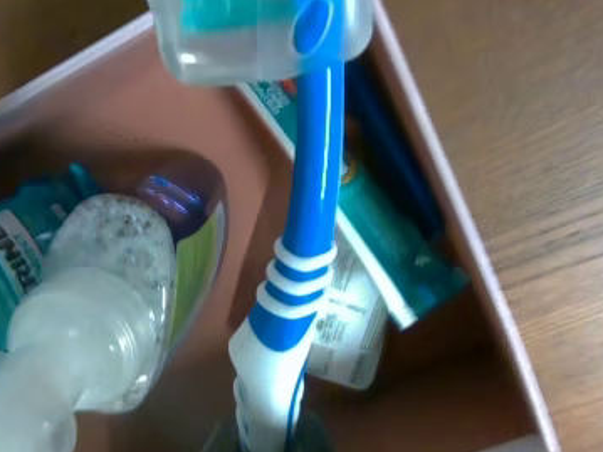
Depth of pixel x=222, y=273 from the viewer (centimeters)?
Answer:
27.7 cm.
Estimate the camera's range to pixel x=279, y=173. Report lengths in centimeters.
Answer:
26.3 cm.
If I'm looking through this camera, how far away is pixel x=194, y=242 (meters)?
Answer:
0.199 m.
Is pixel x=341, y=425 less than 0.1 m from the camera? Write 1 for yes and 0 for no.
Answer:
0
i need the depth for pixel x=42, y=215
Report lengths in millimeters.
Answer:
214 mm.
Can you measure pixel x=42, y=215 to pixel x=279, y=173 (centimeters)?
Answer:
10.9 cm.
